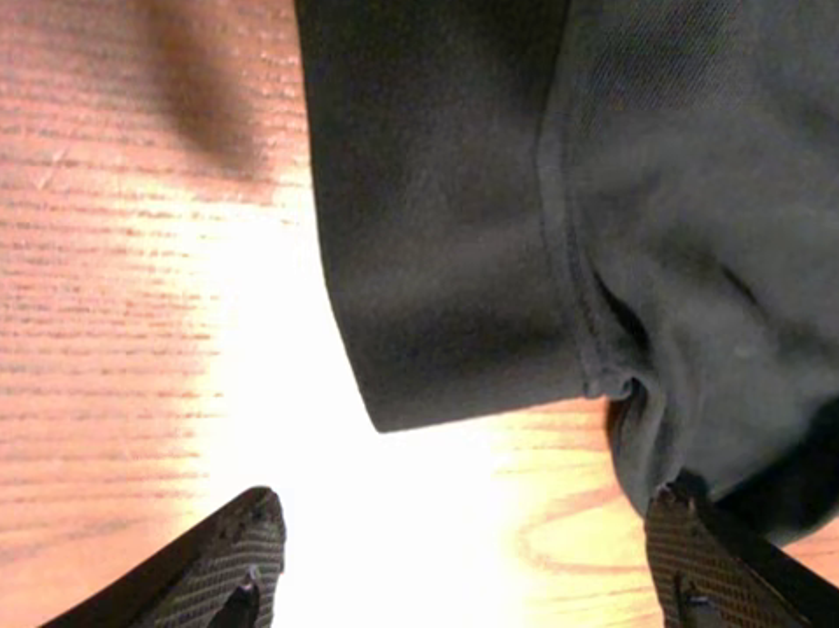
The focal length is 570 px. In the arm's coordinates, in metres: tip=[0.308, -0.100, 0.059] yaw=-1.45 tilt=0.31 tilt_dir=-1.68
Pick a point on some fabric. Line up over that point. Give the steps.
Fabric: at (669, 198)
Going straight down, the gripper lands at: (389, 320)
Error right in the picture ≈ 0.079 m
Error up in the picture ≈ 0.027 m
Picture right, in the arm's axes = (cos(yaw), sin(yaw)) = (cos(-1.45), sin(-1.45)) = (0.121, -0.993)
Picture up, in the arm's axes = (-sin(yaw), cos(yaw)) = (0.993, 0.121)
Move = error right × picture right + error up × picture up = 0.079 × (0.121, -0.993) + 0.027 × (0.993, 0.121) = (0.036, -0.075) m
Target = tip + move = (0.308, -0.100) + (0.036, -0.075) = (0.344, -0.175) m
Length of the move = √(0.036² + (-0.075)²) = 0.083 m
Lined up already (within 0.02 m)? 0.083 ≥ 0.02, so no
